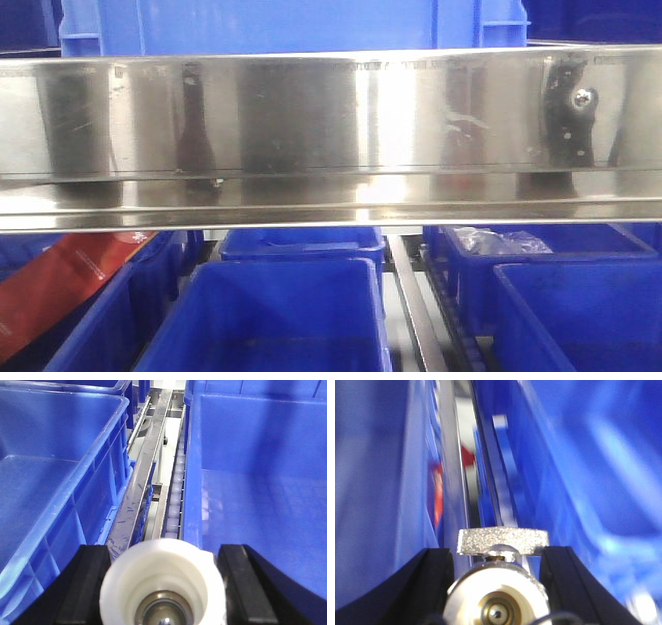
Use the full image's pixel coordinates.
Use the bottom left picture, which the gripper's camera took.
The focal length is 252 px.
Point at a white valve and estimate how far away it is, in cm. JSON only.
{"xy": [152, 573], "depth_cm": 10.3}
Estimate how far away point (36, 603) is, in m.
0.076
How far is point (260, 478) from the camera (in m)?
0.538
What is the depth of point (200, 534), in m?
0.219
